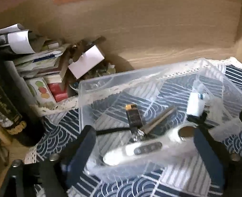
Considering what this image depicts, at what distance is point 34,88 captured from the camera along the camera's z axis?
24.4cm

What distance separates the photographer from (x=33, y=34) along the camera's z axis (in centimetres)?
25.5

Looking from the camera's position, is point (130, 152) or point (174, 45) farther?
point (174, 45)

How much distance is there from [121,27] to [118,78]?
5.29 inches

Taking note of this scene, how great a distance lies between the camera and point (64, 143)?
23.8cm

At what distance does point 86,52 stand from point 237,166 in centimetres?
28.2

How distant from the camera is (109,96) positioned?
0.978 ft

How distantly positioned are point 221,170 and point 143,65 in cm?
35.3

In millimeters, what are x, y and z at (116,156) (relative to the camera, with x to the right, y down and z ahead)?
(-8, 83, 200)

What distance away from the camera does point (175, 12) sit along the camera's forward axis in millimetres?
294

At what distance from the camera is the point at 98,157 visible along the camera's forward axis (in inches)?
8.42

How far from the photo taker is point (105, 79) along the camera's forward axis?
10.02 inches

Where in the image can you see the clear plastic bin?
(106, 82)

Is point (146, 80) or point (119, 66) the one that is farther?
point (119, 66)

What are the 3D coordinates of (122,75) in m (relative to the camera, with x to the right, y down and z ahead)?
(0.002, -0.040, 0.256)

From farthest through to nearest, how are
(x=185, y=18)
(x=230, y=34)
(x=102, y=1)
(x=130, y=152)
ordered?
(x=230, y=34) → (x=185, y=18) → (x=102, y=1) → (x=130, y=152)

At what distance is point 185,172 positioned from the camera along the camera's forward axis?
18.1cm

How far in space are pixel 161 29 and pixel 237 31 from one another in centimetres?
27.9
